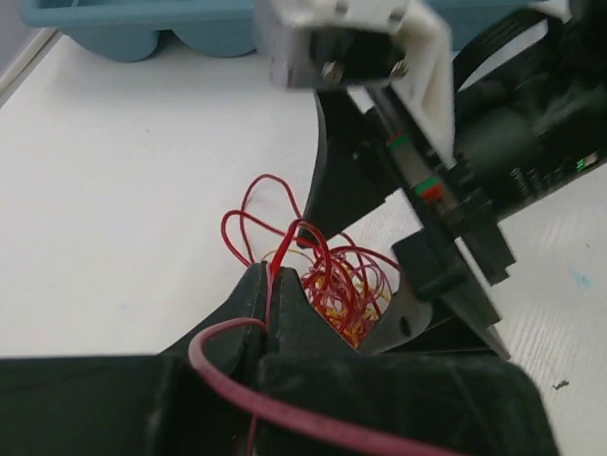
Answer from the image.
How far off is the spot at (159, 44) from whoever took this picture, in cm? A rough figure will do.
The spot at (159, 44) sits about 52 centimetres away.

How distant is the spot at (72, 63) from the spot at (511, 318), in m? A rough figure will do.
The distance is about 0.55 metres.

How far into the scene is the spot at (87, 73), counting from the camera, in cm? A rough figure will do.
Roughly 52 centimetres from the viewpoint.

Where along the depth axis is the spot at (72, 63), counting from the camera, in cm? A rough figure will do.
53 centimetres or so.

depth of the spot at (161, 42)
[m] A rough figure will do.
It's roughly 0.52 metres from the lens.

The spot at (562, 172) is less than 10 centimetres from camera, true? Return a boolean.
False

